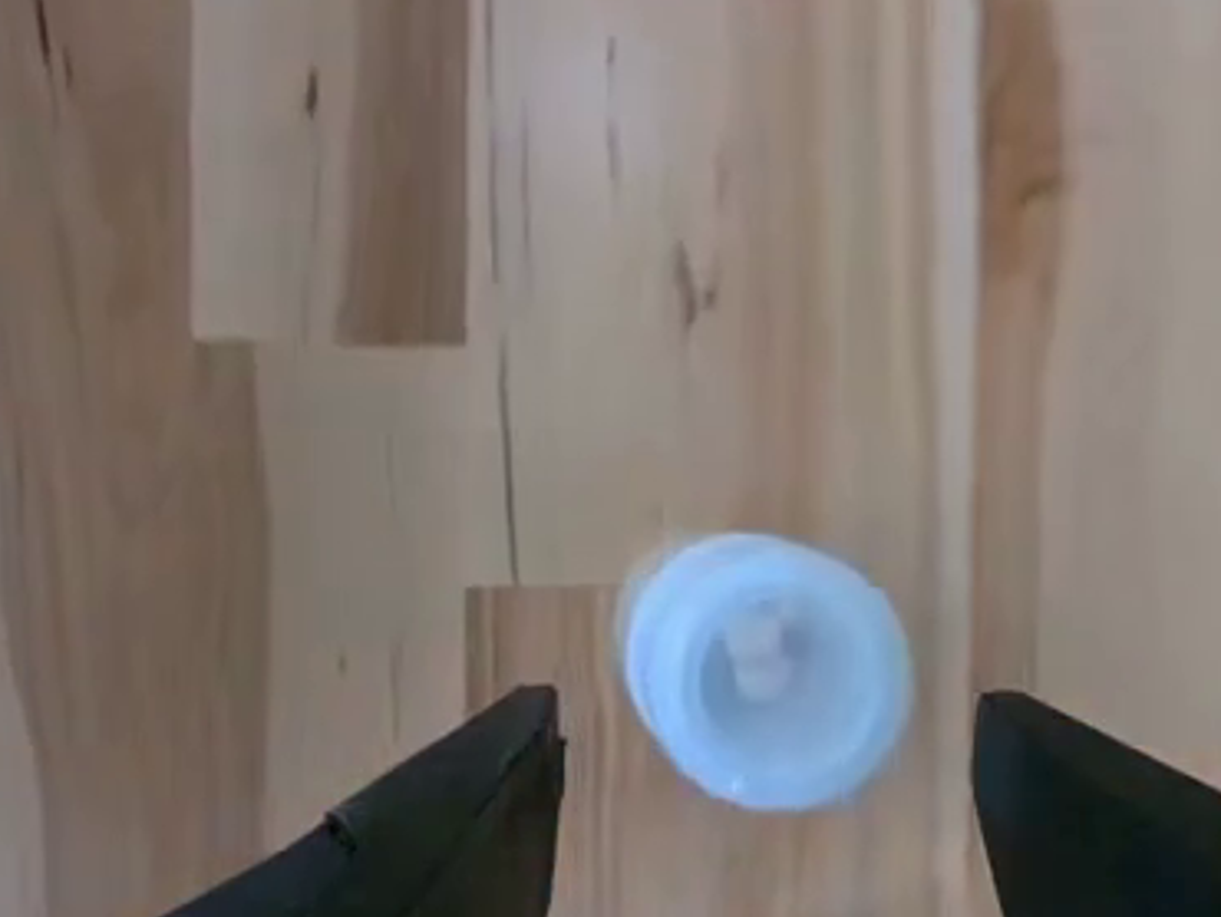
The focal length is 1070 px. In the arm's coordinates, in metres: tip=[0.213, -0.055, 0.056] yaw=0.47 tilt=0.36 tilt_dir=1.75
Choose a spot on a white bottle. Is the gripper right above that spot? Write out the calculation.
White bottle: at (760, 631)
Going straight down, the gripper lands at: (706, 666)
Offset right in the image ≈ 0.009 m
Offset up in the image ≈ 0.005 m
Image right, in the arm's axes = (cos(yaw), sin(yaw)) = (cos(0.47), sin(0.47)) = (0.892, 0.453)
Image up, in the arm's axes = (-sin(yaw), cos(yaw)) = (-0.453, 0.892)
Move = offset right × image right + offset up × image up = 0.009 × (0.892, 0.453) + 0.005 × (-0.453, 0.892) = (0.006, 0.009) m
Target = tip + move = (0.213, -0.055) + (0.006, 0.009) = (0.219, -0.046) m
Length of the move = √(0.006² + 0.009²) = 0.011 m
Lined up (within 0.02 m)? 0.011 < 0.02, so yes
